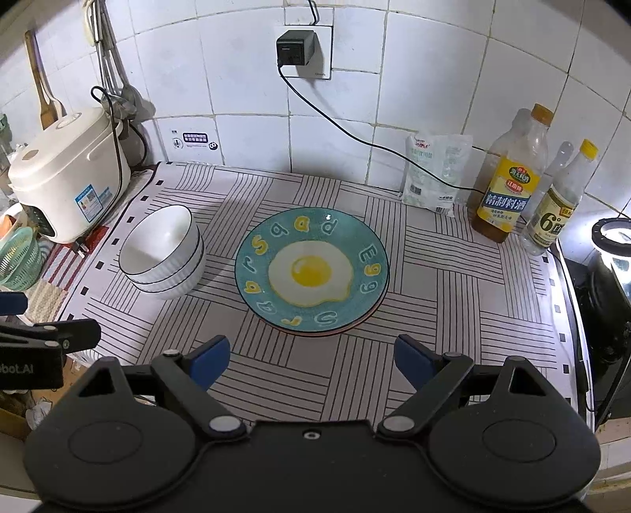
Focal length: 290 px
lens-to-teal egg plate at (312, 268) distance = 39.0 centimetres
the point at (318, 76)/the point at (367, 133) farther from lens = the point at (367, 133)
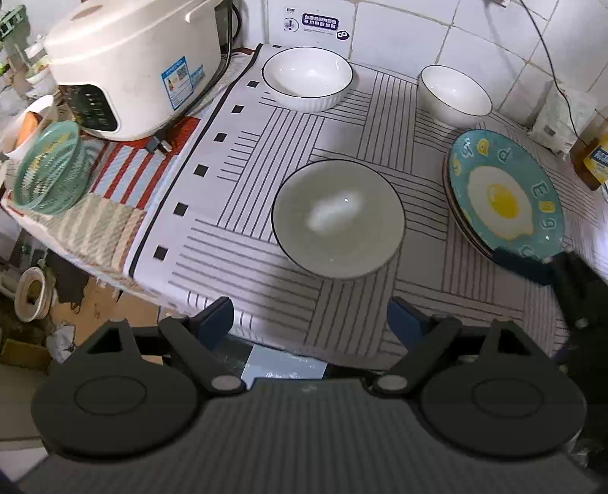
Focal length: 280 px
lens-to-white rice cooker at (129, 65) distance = 22.1 centimetres
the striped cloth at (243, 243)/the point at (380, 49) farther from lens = the point at (380, 49)
